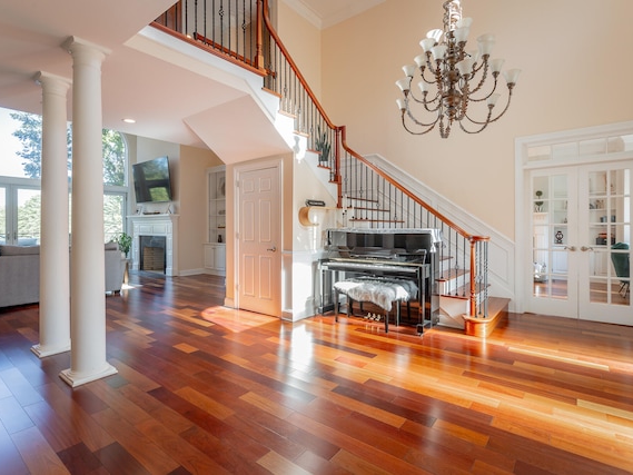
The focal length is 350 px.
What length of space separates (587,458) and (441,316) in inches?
98.8

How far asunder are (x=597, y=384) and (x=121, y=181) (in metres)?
11.2

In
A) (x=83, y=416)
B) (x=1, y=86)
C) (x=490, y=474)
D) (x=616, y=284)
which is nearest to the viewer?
(x=490, y=474)

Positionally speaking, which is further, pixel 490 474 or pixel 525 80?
pixel 525 80

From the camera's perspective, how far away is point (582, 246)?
15.1 ft

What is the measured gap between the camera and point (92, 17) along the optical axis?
234 cm

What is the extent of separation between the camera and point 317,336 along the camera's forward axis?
3873mm

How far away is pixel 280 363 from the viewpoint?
3105 millimetres

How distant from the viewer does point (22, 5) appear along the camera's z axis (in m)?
2.18

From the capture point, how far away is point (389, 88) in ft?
19.5

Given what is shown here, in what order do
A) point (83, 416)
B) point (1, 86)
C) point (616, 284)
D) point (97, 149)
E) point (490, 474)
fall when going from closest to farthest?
point (490, 474), point (83, 416), point (97, 149), point (1, 86), point (616, 284)

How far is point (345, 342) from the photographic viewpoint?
3.69 metres

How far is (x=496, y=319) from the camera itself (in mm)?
4308

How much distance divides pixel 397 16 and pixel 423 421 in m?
6.18

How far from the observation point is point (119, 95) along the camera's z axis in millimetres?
3749

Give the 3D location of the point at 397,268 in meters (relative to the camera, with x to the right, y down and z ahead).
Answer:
(0.96, 0.37, 4.14)

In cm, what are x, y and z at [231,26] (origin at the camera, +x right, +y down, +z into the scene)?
(-166, -414, 682)

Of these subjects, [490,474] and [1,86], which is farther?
[1,86]

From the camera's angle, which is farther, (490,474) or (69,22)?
(69,22)

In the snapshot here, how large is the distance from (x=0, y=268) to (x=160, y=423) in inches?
178

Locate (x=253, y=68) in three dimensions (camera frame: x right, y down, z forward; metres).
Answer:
(-0.68, -1.81, 3.73)

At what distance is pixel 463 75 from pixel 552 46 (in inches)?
108

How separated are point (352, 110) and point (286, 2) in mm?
2187
